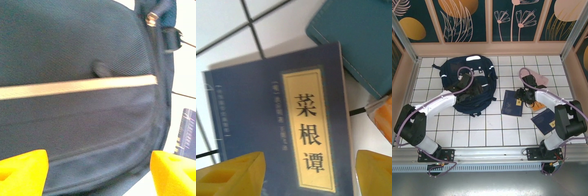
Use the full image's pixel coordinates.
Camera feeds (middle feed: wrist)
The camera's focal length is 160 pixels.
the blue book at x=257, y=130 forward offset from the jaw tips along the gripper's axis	1.7 inches
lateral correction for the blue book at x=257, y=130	1.7 inches left
